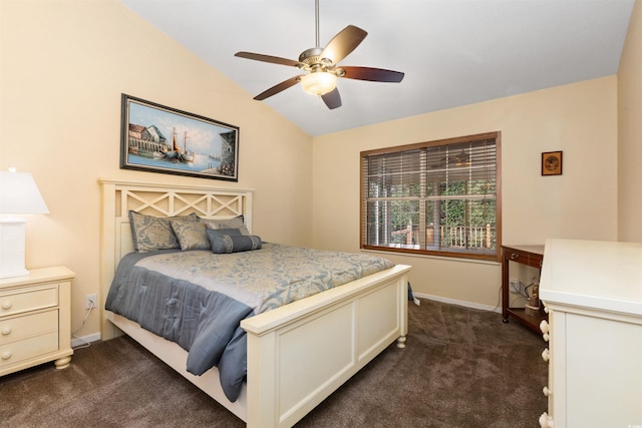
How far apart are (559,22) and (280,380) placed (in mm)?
3060

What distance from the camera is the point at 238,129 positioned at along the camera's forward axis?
12.0 feet

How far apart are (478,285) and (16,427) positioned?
389 centimetres

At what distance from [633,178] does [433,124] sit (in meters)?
1.98

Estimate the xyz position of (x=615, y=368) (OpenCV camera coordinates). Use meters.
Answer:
(0.63, 0.33, 0.61)

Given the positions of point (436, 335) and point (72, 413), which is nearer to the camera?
point (72, 413)

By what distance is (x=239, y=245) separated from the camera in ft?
9.08

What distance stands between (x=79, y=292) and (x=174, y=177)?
1.32 meters

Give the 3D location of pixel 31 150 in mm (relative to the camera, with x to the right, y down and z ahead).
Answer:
(-2229, -487, 2225)

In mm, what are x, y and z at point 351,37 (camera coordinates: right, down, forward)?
(175, -1008, 1649)

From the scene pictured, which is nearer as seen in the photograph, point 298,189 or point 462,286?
point 462,286

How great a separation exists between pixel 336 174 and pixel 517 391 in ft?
11.2

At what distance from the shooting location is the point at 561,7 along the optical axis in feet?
6.68

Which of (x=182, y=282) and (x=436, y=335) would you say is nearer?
(x=182, y=282)

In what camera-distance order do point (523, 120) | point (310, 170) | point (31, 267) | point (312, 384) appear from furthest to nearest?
point (310, 170)
point (523, 120)
point (31, 267)
point (312, 384)

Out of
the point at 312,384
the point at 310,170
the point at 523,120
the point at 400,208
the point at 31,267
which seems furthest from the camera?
the point at 310,170

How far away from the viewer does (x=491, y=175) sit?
3.31 meters

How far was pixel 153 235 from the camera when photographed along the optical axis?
2.65m

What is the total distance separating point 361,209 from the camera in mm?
4320

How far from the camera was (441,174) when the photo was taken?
3643 mm

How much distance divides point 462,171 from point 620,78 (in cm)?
147

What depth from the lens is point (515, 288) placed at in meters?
3.12

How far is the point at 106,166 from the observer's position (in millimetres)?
2629
